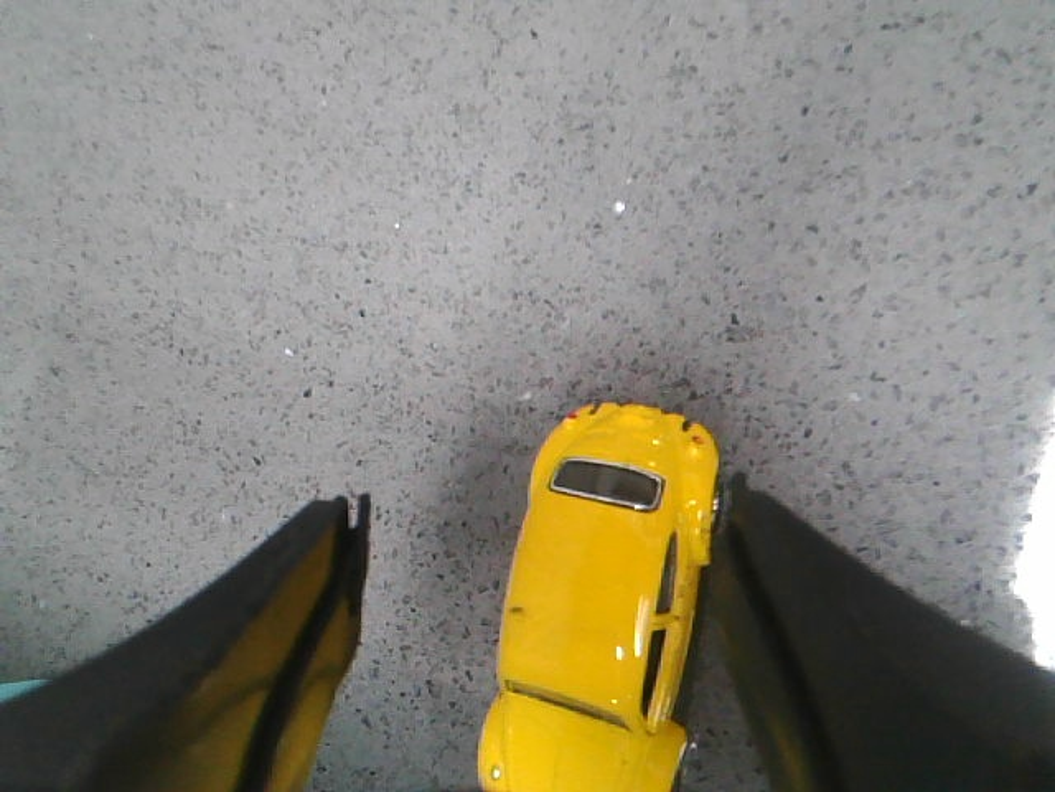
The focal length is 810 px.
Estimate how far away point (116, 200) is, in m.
0.315
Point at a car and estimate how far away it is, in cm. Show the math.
Position in the image: (614, 545)
Edges: (507, 590), (693, 615)
Span in pixels = sqrt((693 - 507)^2 + (615 - 590)^2) = 188 px
Actual span ≈ 4.5 cm
Distance from the camera = focal length * actual span / span in pixels = 810 * 4.5 / 188 = 19.4 cm
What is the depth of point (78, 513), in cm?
29.5
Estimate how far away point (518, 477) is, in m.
0.234
